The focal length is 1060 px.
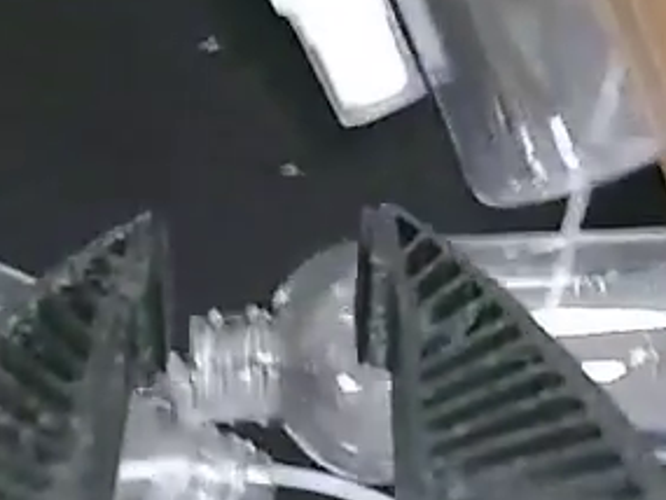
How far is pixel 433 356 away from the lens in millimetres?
109

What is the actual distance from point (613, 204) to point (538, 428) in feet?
0.43

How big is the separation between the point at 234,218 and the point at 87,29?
4.5cm

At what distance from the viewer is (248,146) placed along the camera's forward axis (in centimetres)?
19.9

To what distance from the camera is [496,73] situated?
0.629 feet

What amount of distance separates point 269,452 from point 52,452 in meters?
0.11

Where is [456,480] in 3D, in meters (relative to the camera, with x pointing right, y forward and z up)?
(0.010, 0.095, -0.019)

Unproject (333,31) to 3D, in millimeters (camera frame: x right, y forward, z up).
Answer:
(0, 188, 39)

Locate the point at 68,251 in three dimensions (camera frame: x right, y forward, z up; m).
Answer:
(-0.048, 0.191, 0.000)

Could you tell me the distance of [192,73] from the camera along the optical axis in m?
0.20

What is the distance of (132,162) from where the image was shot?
0.19 meters

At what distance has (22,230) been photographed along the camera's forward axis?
189 mm

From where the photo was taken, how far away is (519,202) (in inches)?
7.85

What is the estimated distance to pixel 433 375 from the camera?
10.7cm

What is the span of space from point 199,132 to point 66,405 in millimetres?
99

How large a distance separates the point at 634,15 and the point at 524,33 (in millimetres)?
23

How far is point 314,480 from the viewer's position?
0.21 metres

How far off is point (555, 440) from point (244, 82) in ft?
0.38
